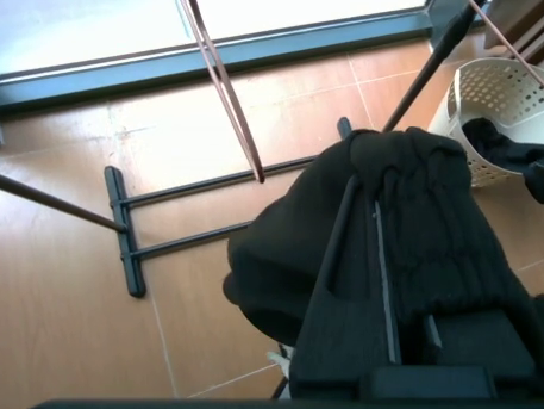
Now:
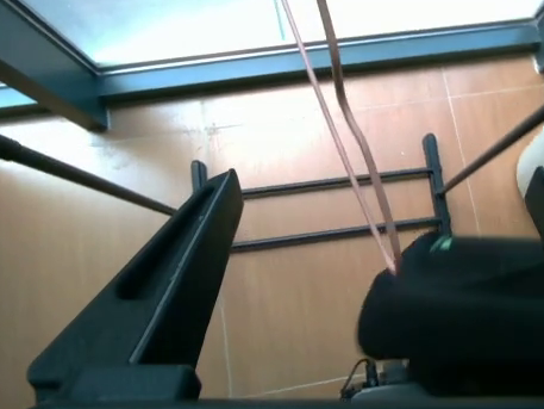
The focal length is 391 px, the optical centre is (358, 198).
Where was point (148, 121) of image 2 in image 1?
[47, 131]
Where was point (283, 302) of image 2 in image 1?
[220, 295]
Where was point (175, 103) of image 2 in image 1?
[77, 110]
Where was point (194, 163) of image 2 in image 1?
[108, 169]
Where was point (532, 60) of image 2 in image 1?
[428, 44]
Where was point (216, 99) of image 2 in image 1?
[123, 103]
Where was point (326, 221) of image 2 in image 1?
[254, 210]
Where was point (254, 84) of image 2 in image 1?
[162, 84]
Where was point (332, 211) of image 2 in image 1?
[258, 200]
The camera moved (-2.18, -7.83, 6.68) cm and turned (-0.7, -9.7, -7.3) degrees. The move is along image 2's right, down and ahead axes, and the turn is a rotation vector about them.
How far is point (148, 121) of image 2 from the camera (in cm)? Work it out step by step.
Same point in image 1: (47, 131)
Lens distortion: small
Without the rotation = (47, 131) rotated by (0.7, 9.7, 7.3) degrees = (152, 102)
Shift in y = 102 − 121 = -19 px
Pixels from centre = 102 − 198 = -96 px
Depth = (focal length × move down − pixels from centre × move ahead) ÷ shift = (391 × (-7.83) − (-96) × 6.68) ÷ (-19) = (-3061.53 − (-641.28)) ÷ (-19) = -2420.25 ÷ (-19) = 127.4 cm
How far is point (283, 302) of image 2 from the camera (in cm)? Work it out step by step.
Same point in image 1: (220, 295)
Lens distortion: small
Without the rotation = (220, 295) rotated by (0.7, 9.7, 7.3) degrees = (281, 272)
Shift in y = 272 − 302 = -30 px
Pixels from centre = 272 − 198 = 74 px
Depth = (focal length × move down − pixels from centre × move ahead) ÷ shift = (391 × (-7.83) − 74 × 6.68) ÷ (-30) = (-3061.53 − 494.32) ÷ (-30) = -3555.85 ÷ (-30) = 118.5 cm
